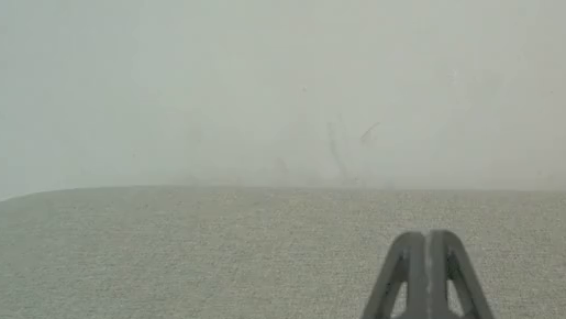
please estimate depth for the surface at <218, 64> It's roughly 22.4 inches from the lens.
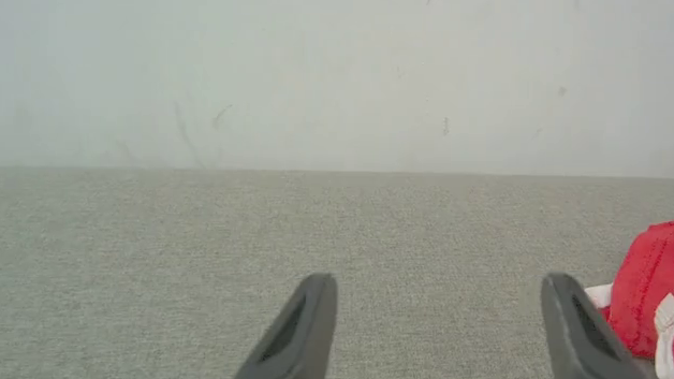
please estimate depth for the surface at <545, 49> It's roughly 20.9 inches from the lens.
